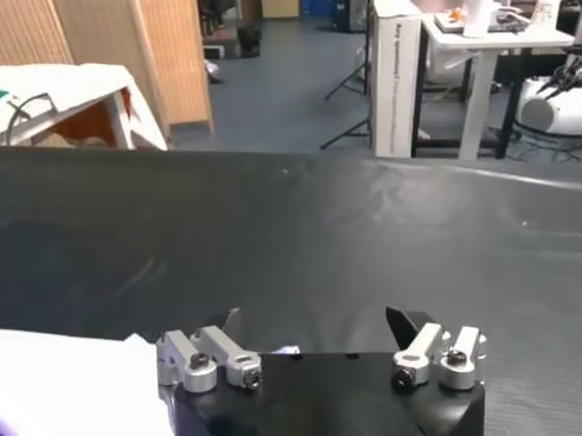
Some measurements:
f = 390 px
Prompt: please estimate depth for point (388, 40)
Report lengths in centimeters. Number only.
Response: 107.6

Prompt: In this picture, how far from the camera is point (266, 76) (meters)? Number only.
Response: 3.937

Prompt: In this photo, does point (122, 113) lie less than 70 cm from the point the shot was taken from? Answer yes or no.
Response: no

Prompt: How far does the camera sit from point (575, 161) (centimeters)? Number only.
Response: 206.7

